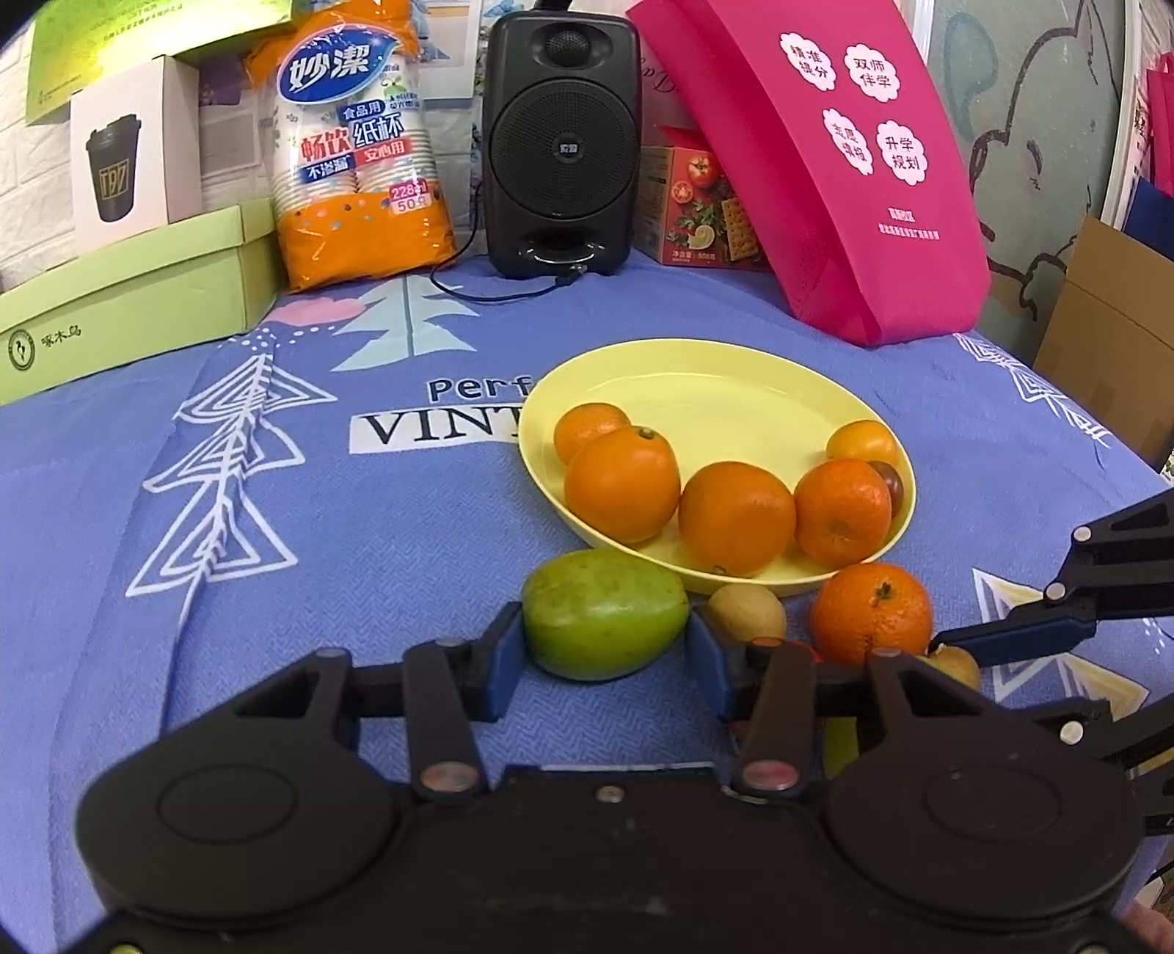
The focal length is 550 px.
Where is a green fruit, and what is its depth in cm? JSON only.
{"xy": [601, 614], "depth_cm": 14.0}
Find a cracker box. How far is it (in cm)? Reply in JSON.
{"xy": [690, 220], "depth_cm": 44.6}
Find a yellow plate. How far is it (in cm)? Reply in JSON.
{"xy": [723, 402], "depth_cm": 29.6}
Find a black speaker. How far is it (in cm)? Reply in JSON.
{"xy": [560, 127], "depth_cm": 35.5}
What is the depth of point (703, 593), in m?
0.180
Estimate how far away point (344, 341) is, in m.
0.320
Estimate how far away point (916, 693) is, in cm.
8.0
